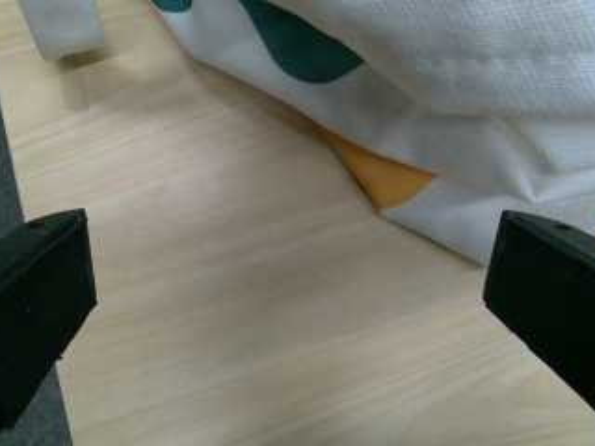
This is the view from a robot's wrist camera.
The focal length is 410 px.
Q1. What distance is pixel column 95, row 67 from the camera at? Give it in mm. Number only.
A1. 165

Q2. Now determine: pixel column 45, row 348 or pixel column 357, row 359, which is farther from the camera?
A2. pixel column 357, row 359

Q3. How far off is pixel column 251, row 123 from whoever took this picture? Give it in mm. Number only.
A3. 164

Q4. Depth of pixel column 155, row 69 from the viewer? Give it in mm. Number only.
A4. 166

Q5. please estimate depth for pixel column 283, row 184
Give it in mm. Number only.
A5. 160

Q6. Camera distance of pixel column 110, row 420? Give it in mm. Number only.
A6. 140

